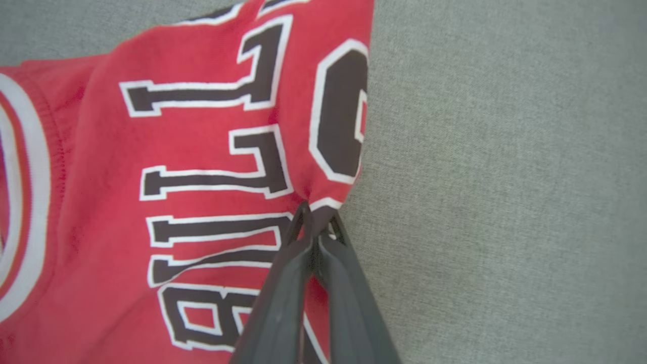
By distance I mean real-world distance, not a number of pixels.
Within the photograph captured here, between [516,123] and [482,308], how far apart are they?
117mm

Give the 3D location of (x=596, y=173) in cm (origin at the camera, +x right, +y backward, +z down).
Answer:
(17.9, -15.2, -1.7)

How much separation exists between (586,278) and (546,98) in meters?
0.118

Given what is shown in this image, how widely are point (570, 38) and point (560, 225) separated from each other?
13.6 centimetres

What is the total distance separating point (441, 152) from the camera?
0.148m

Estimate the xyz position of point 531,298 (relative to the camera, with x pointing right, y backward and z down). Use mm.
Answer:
(126, -144, 60)

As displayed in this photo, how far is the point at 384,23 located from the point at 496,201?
0.436 ft

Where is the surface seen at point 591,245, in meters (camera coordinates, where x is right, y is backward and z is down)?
(0.170, -0.147, 0.030)

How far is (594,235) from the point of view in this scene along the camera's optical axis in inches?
5.83

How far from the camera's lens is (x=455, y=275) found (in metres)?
0.143

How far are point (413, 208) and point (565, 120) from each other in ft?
0.399

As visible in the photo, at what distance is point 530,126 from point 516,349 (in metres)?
0.139

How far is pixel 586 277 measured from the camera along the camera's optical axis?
0.145m

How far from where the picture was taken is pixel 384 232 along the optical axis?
14.4 cm

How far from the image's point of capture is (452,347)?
14.2 cm

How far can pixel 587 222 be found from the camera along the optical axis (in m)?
0.149

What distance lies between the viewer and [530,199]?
14.8cm

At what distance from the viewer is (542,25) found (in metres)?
0.164
